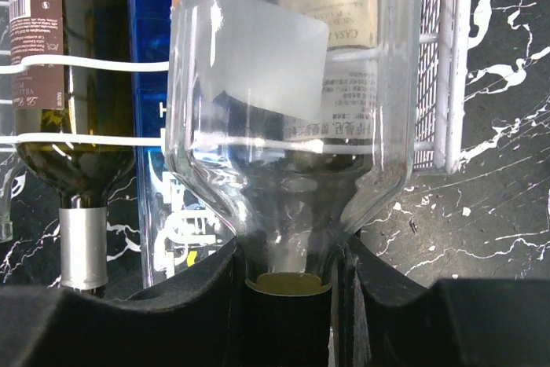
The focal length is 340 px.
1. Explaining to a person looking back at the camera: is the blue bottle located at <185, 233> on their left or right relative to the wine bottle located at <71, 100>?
Left
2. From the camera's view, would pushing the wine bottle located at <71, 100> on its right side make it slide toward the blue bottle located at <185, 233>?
No
